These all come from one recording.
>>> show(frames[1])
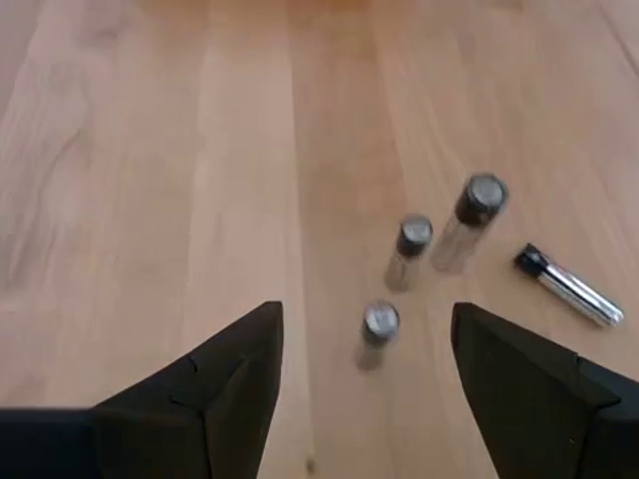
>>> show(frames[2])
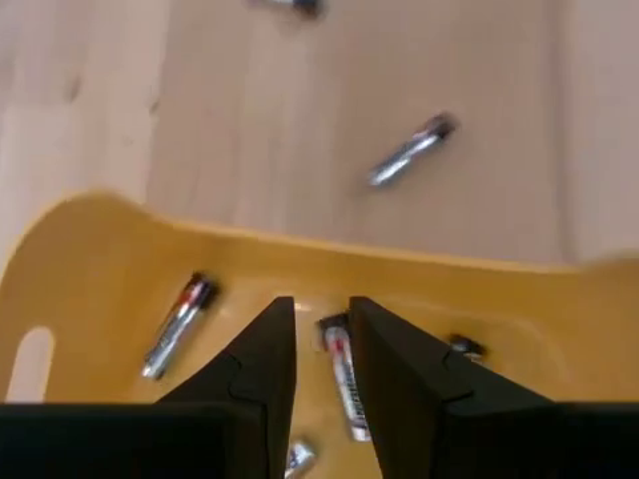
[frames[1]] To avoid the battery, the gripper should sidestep left.
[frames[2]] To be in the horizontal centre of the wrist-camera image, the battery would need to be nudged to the right.
